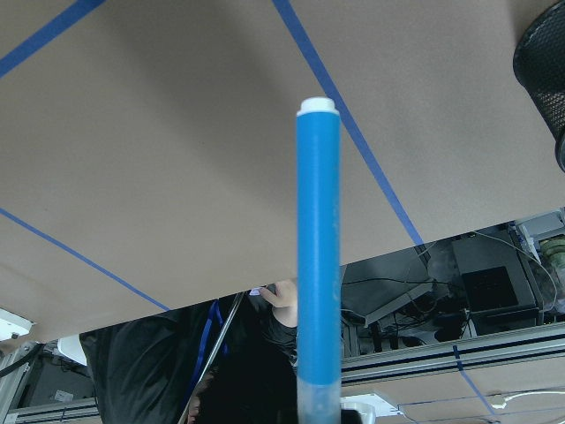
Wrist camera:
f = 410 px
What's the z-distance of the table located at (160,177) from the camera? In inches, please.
16.7 inches
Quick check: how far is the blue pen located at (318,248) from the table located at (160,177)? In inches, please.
13.4 inches
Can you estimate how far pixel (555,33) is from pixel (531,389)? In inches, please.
42.3 inches
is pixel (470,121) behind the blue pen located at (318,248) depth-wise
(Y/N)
Y
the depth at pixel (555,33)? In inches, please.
11.0 inches
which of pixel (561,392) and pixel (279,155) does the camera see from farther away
Pixel (561,392)
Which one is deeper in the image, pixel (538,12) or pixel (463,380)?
Pixel (463,380)
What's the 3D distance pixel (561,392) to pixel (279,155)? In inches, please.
43.4 inches
